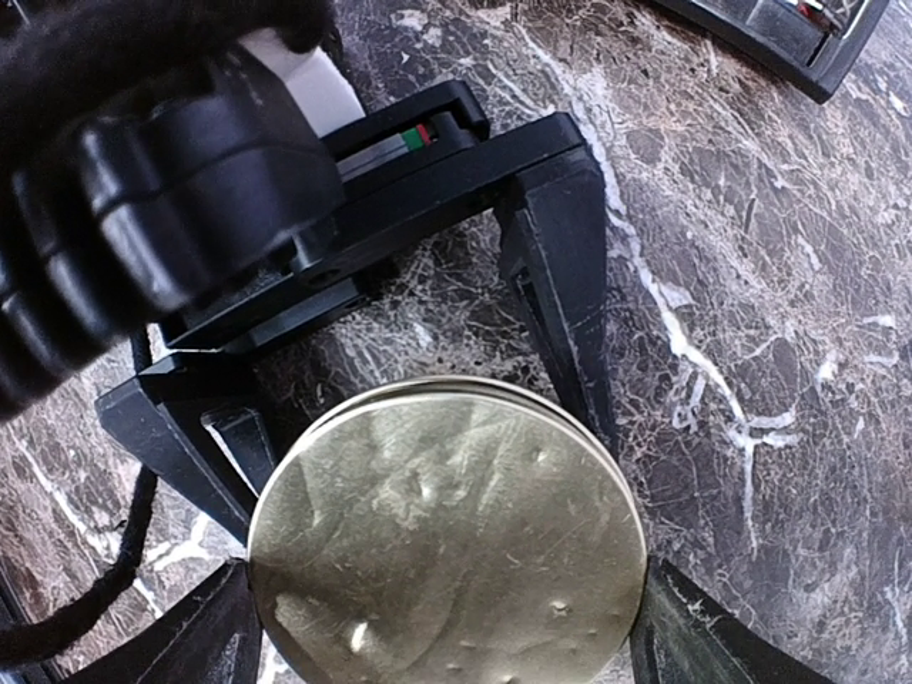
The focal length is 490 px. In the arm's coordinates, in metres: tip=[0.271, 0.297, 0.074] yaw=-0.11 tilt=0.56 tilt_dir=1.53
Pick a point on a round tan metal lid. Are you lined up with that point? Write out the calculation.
Round tan metal lid: at (448, 533)
Where the gripper would land: (444, 590)
Offset right in the image ≈ 0.001 m
Offset up in the image ≈ 0.015 m
Image right, in the arm's axes = (cos(yaw), sin(yaw)) = (cos(-0.11), sin(-0.11)) = (0.994, -0.110)
Image up, in the arm's axes = (-sin(yaw), cos(yaw)) = (0.110, 0.994)
Move = offset right × image right + offset up × image up = 0.001 × (0.994, -0.110) + 0.015 × (0.110, 0.994) = (0.003, 0.015) m
Target = tip + move = (0.271, 0.297) + (0.003, 0.015) = (0.274, 0.312) m
Distance to move = √(0.003² + 0.015²) = 0.015 m
Lined up (within 0.02 m)? 0.015 < 0.02, so yes
